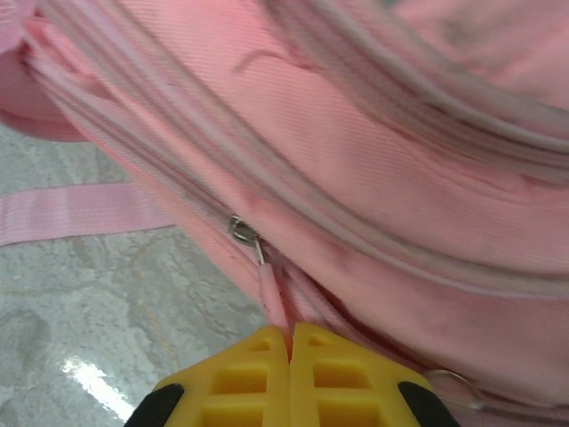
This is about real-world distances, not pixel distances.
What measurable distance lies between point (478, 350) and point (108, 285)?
0.462ft

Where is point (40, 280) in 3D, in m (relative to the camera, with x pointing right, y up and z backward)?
(-0.109, -0.030, -0.153)

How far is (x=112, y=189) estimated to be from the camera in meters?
0.17

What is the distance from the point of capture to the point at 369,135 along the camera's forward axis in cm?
7.3

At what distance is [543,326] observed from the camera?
0.257 feet

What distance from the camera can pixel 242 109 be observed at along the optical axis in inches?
3.16

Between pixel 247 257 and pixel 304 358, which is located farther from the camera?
pixel 247 257

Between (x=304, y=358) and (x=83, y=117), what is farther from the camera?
(x=83, y=117)

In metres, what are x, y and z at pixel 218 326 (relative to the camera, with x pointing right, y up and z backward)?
(-0.027, -0.046, -0.141)

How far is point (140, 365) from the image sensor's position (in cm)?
13.8

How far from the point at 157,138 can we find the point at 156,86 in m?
0.01

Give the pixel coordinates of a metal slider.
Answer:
(242,229)

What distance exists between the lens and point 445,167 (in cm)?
7.2

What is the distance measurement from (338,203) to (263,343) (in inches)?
1.47

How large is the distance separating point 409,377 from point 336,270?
0.03 metres

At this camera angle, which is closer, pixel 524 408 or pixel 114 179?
pixel 524 408

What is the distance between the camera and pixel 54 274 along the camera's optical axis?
154mm

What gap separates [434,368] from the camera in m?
0.09
